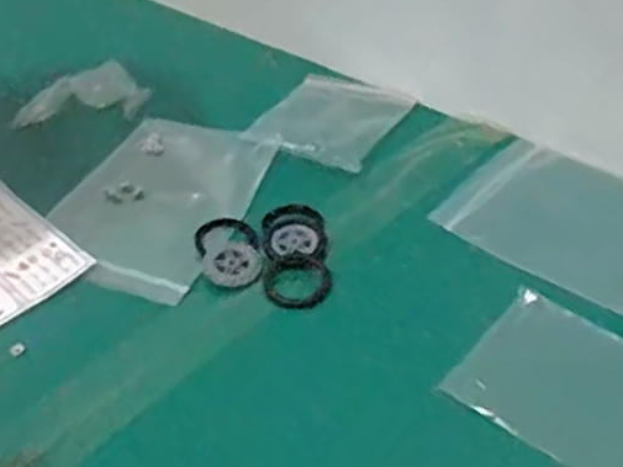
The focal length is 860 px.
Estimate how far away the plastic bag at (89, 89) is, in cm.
67.7
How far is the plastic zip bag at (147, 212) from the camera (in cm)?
56.2
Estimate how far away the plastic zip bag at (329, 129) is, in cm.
61.2
